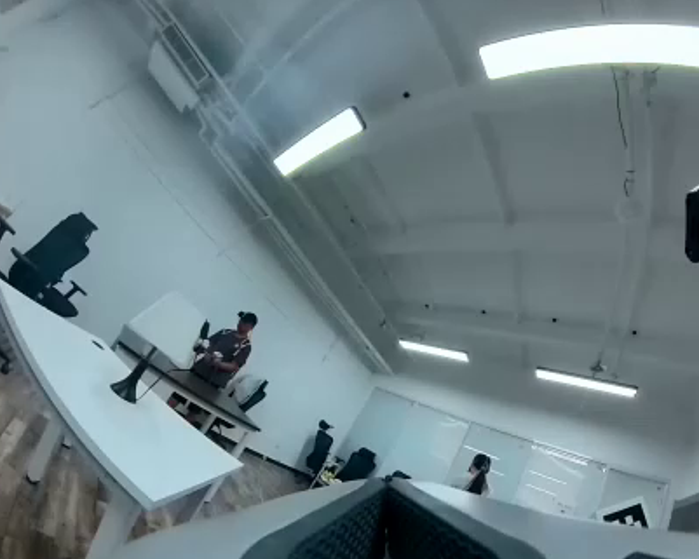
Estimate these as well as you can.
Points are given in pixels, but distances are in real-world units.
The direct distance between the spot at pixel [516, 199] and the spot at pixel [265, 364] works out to 4.00 metres.
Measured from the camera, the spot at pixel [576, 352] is 2.90 metres away.
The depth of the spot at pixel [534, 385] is 3.39 metres.
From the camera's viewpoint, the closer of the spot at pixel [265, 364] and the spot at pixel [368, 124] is the spot at pixel [368, 124].
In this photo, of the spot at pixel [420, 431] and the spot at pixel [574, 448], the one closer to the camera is the spot at pixel [574, 448].
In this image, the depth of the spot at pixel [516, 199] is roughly 2.50 metres.
